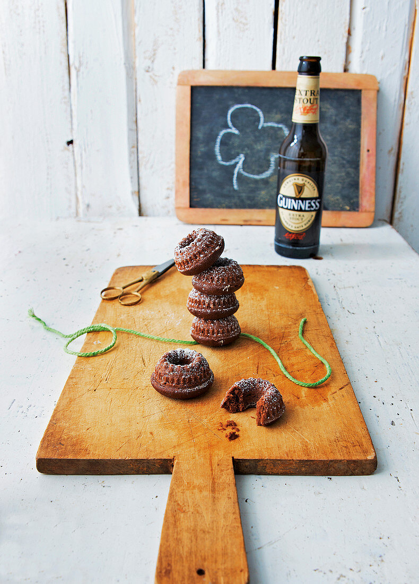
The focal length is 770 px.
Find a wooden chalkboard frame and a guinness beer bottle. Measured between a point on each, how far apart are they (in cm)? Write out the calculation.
Wooden chalkboard frame: at (275, 82), depth ≈ 97.8 cm
Guinness beer bottle: at (301, 170), depth ≈ 84.1 cm
Offset across the image ≈ 13.5 cm
Depth offset = 97.8 - 84.1 = 13.7 cm
Total distance = √(offset across the image² + depth offset²) = √(13.5² + 13.7²) = 19.2 cm
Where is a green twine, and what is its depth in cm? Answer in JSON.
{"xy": [177, 341], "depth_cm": 70.9}
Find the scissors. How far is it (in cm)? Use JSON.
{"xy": [135, 292], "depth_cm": 79.4}
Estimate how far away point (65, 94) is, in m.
0.999
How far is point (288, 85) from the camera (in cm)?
97.8
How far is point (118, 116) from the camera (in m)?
1.004
